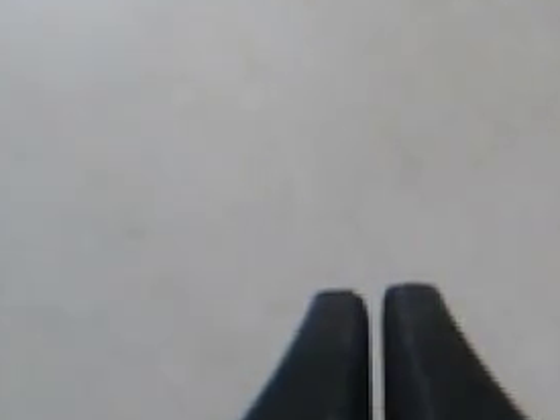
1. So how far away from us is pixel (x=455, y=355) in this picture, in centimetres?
Depth: 9.9 centimetres.
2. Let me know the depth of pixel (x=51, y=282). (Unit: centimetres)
36.6 centimetres.
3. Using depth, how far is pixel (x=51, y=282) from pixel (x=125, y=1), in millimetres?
It's about 103 millimetres.
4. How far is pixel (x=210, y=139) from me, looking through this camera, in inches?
Roughly 14.1 inches.
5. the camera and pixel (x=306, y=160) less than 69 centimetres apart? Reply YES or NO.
YES
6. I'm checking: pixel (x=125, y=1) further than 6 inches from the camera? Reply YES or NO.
YES
